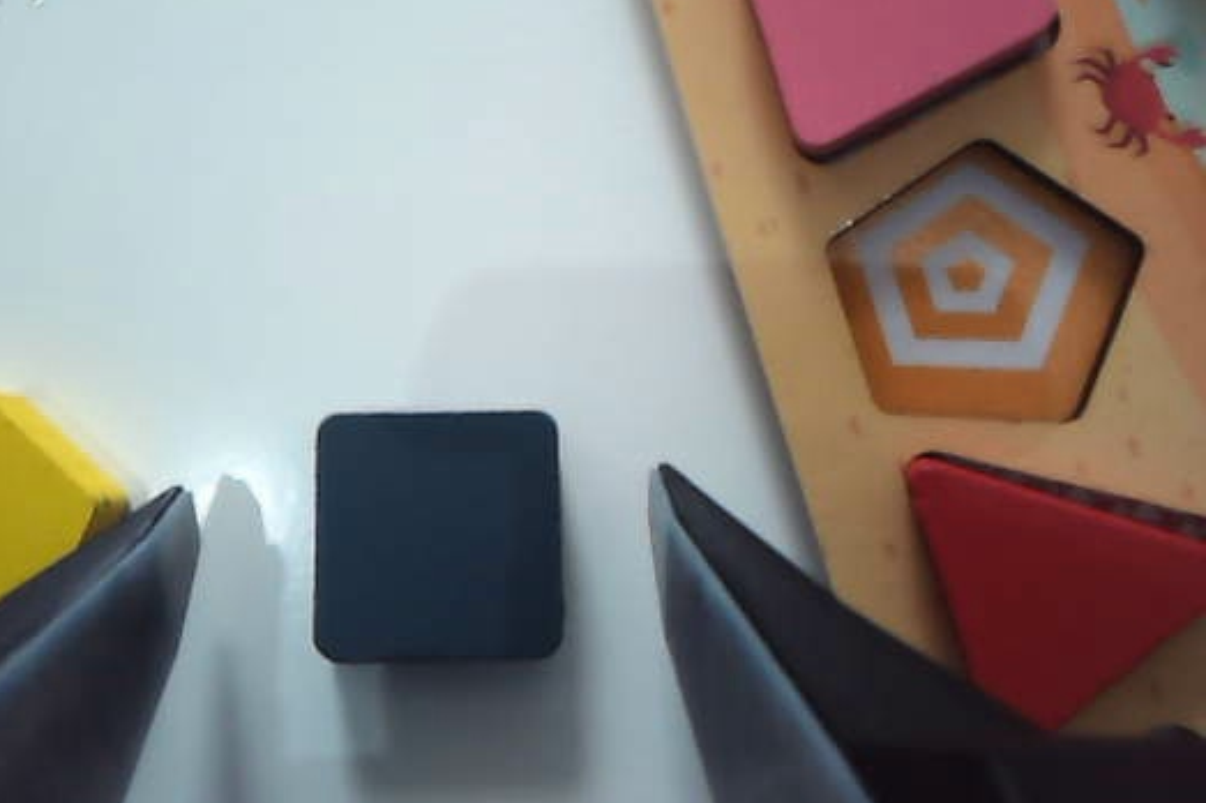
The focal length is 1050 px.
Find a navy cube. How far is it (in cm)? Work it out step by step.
Location: (436, 534)
Edges: (439, 411), (439, 663)
Apparent span = 663 − 411 = 252 px
Real span ≈ 3.2 cm
Depth = focal length × real span ÷ apparent span = 1050 × 3.2 ÷ 252 = 13.3 cm
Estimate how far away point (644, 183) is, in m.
0.15
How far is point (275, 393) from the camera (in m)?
0.15
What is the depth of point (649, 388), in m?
0.14
